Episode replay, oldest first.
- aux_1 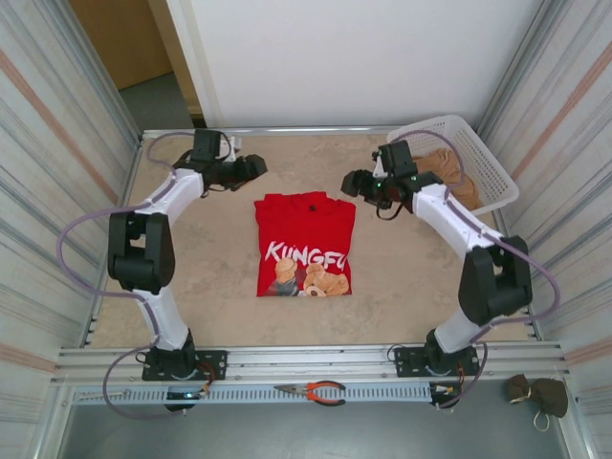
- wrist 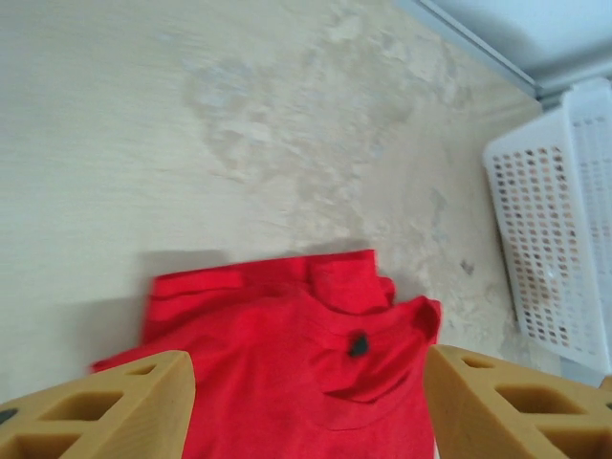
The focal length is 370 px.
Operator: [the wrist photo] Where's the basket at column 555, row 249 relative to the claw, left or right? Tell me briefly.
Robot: I'd say right.
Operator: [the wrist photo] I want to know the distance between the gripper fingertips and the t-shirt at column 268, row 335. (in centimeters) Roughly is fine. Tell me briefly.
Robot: Looks like 13 cm.
